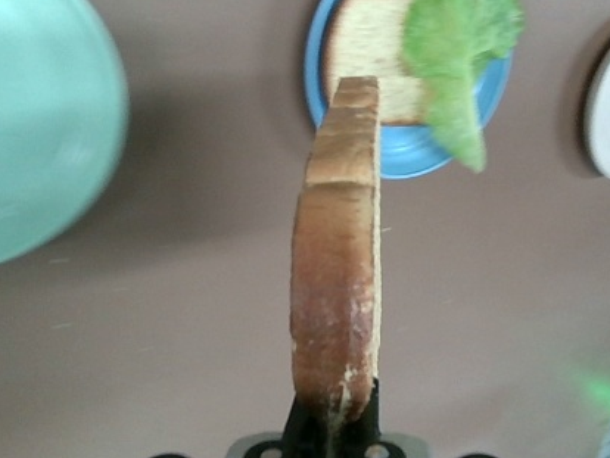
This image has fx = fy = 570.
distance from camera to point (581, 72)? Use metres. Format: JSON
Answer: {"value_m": 0.569}
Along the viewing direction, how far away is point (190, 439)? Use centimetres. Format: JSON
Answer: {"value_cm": 53.2}
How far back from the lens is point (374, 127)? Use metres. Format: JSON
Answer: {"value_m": 0.172}
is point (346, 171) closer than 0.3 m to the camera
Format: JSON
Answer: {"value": true}
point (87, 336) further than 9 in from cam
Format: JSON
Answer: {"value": true}
